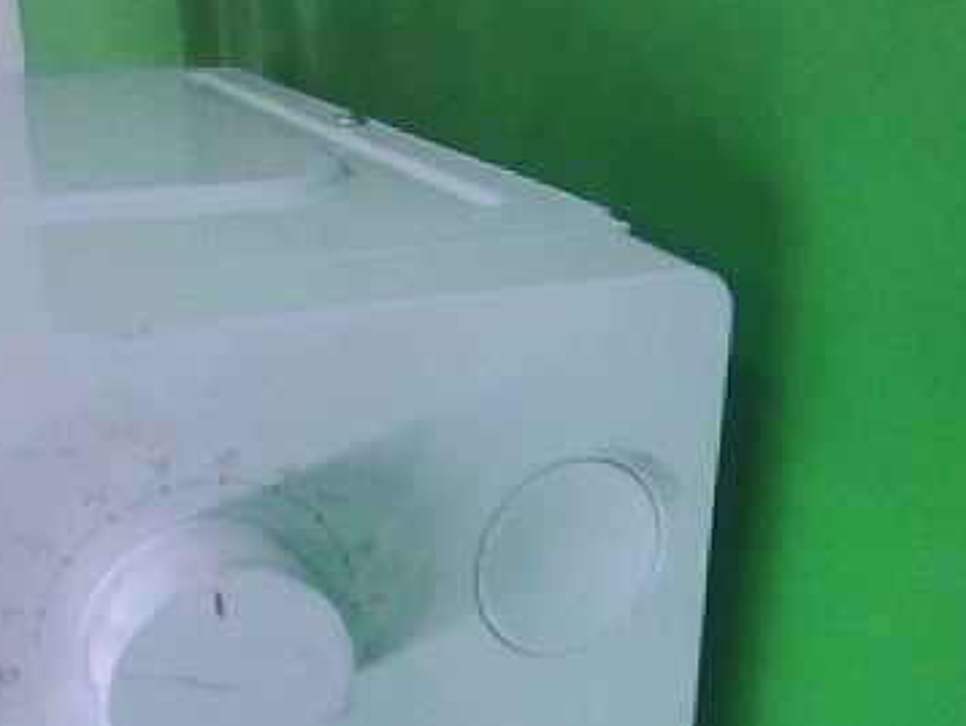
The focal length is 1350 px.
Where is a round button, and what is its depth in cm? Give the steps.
Position in the image: (572, 551)
Opposite edges: (494, 630), (643, 481)
Size in the image = √((643 − 494)² + (630 − 481)²) = 211 px
Actual size ≈ 3.5 cm
Depth = focal length × actual size ÷ size in the image = 1350 × 3.5 ÷ 211 = 22.4 cm
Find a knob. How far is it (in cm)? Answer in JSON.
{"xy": [215, 646], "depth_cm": 18.6}
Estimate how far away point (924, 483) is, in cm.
20.6
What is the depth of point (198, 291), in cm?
19.9
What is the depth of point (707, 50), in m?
0.244
